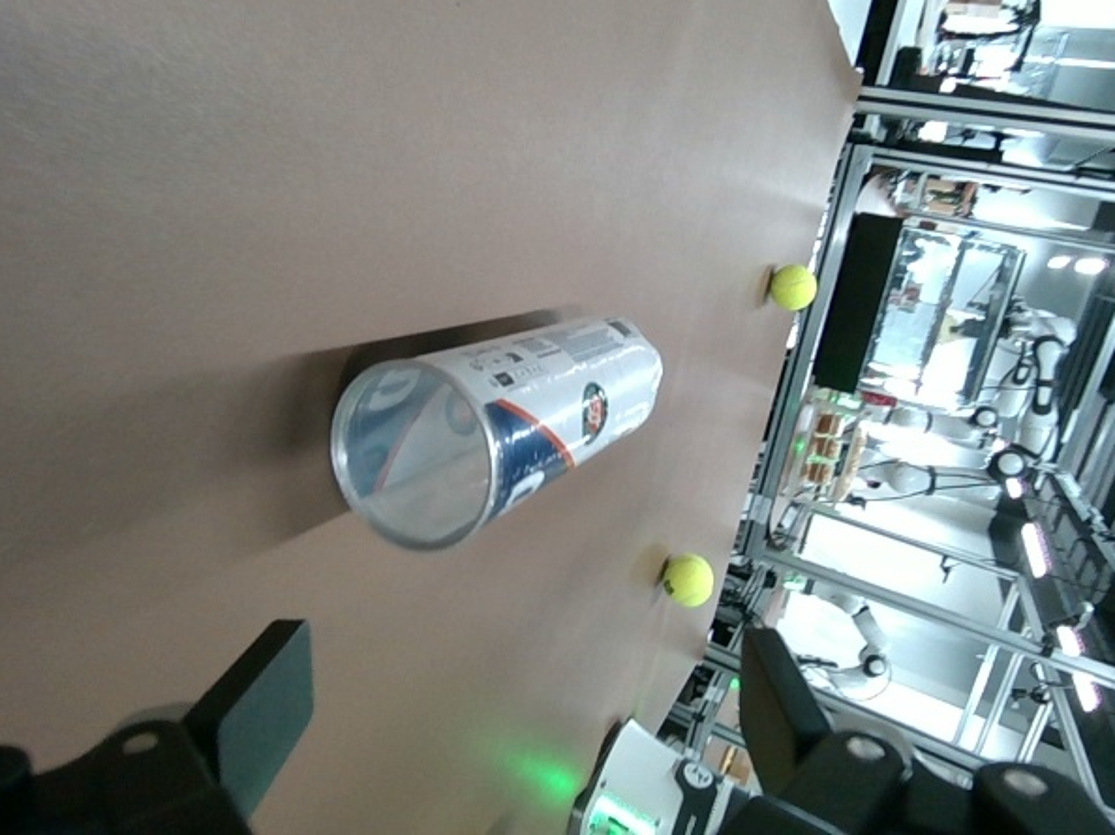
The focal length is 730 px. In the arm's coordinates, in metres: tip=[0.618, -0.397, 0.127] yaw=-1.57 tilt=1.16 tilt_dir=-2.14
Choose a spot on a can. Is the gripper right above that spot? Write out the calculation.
Can: at (530, 402)
Where the gripper would land: (138, 489)
Error right in the image ≈ 0.122 m
Error up in the image ≈ -0.026 m, after correcting for the viewing angle (in raw pixels, the point is above the landing spot)
Image right, in the arm's axes = (cos(yaw), sin(yaw)) = (cos(-1.57), sin(-1.57)) = (0.001, -1.000)
Image up, in the arm's axes = (-sin(yaw), cos(yaw)) = (1.000, 0.001)
Move = error right × image right + error up × image up = 0.122 × (0.001, -1.000) + (-0.026) × (1.000, 0.001) = (-0.026, -0.122) m
New position = tip + move = (0.618, -0.397) + (-0.026, -0.122) = (0.592, -0.519) m
Length of the move = √((-0.026)² + (-0.122)²) = 0.125 m
Lined up (within 0.02 m)? 0.125 ≥ 0.02, so no
